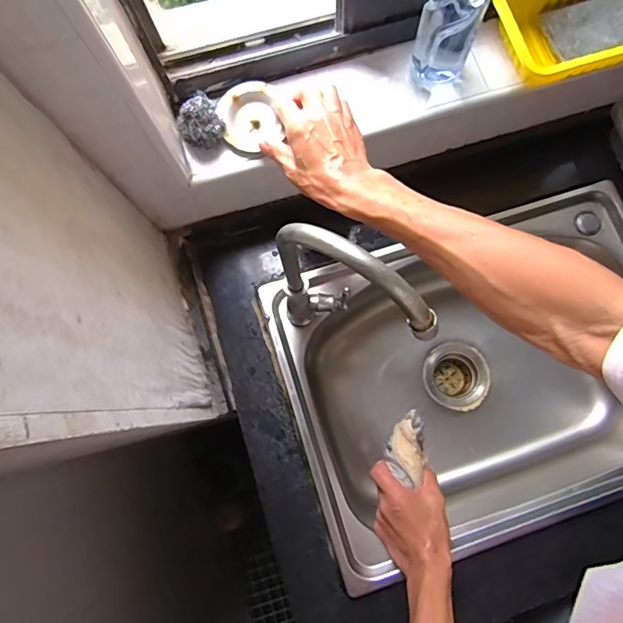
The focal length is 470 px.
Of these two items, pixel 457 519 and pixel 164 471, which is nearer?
pixel 457 519

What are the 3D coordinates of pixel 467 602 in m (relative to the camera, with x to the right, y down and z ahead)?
(0.198, 0.367, 0.593)

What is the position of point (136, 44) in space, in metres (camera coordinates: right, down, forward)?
(-0.168, -0.258, 0.448)

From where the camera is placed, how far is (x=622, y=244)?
0.657 meters

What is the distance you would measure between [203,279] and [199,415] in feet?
0.696

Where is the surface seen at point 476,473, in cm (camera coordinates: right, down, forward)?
(25.8, 25.3, 72.7)

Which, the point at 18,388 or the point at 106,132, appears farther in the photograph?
the point at 106,132

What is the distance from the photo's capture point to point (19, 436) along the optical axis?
225mm

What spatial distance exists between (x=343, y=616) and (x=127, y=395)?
423 millimetres

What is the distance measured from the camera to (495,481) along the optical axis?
70.8 centimetres

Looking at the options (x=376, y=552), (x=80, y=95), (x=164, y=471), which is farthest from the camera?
(x=164, y=471)

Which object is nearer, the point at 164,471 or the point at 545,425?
the point at 545,425

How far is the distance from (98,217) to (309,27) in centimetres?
35.8

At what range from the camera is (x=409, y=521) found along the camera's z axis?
0.560m

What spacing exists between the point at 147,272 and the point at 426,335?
30.2 cm

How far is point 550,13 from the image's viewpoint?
0.541 metres

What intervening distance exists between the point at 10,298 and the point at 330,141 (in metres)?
0.316

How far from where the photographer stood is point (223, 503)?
1.215m

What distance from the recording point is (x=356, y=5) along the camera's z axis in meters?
0.492

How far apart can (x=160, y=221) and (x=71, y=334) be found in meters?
0.328

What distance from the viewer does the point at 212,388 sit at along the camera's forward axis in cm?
59.5

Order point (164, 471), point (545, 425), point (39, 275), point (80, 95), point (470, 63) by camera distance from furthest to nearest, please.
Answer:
point (164, 471) → point (545, 425) → point (470, 63) → point (80, 95) → point (39, 275)

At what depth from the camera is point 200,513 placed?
1159 millimetres
